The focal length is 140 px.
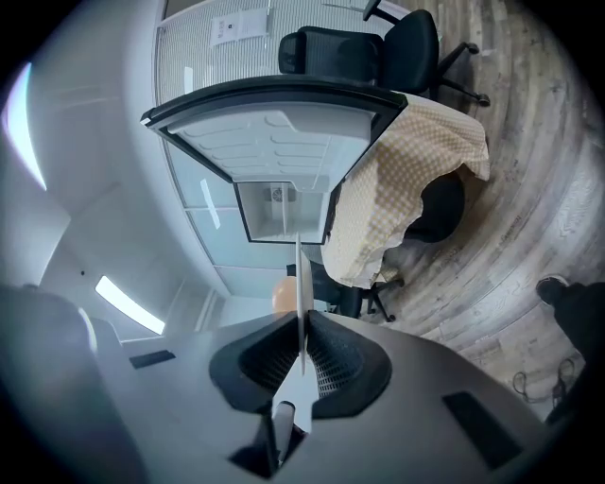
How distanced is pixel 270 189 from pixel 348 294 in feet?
3.62

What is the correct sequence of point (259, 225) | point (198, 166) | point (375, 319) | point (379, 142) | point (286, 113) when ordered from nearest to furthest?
point (286, 113), point (379, 142), point (259, 225), point (198, 166), point (375, 319)

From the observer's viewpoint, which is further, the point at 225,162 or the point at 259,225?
the point at 259,225

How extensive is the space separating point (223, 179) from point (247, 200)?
0.22m

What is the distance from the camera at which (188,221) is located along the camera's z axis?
63.91 inches

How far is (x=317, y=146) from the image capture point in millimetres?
305

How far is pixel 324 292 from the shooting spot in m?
1.60

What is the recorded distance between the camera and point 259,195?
0.84m

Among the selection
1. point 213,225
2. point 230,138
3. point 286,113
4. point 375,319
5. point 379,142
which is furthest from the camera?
point 213,225

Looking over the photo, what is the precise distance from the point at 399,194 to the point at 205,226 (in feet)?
6.88

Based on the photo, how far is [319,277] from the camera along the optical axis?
161.7 centimetres

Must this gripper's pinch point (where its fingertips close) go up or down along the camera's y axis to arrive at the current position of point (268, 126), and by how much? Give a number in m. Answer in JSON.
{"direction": "up", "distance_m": 0.279}

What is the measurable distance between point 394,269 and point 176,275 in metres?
3.73

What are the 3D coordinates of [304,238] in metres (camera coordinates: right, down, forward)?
(0.009, -0.015, 0.847)

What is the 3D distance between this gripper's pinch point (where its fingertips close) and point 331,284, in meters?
1.58

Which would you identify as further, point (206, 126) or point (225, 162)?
point (225, 162)

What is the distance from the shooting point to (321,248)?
1.08m

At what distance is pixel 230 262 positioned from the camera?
7.201 ft

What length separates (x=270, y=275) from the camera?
2404 mm

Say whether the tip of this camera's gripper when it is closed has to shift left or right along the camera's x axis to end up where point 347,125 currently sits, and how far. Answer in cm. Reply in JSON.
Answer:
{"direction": "right", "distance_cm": 7.5}

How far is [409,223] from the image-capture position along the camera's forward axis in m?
0.33

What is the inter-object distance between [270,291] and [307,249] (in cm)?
145.3

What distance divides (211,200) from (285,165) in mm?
1473

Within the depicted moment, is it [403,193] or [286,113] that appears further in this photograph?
[403,193]

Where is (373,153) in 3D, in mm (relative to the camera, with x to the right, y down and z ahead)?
(178, -222, 307)

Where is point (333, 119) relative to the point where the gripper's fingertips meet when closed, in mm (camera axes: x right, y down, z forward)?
(53, -239, 70)

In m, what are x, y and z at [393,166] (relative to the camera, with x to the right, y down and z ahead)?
(0.228, -0.188, 0.302)
